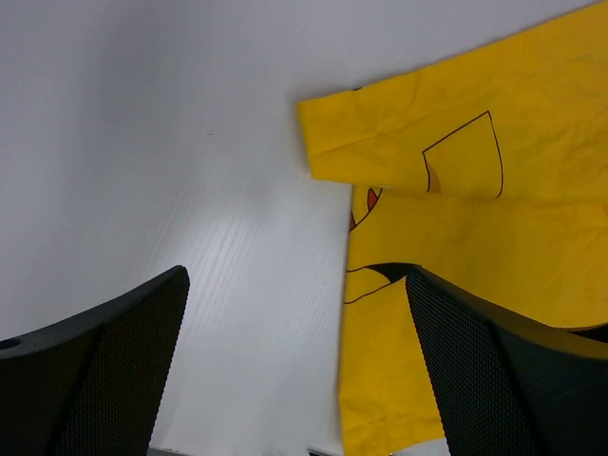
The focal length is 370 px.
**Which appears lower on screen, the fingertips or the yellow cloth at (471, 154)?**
The fingertips.

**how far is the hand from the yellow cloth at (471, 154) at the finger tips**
Approximately 28.1 cm.

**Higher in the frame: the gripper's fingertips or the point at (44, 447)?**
The gripper's fingertips.

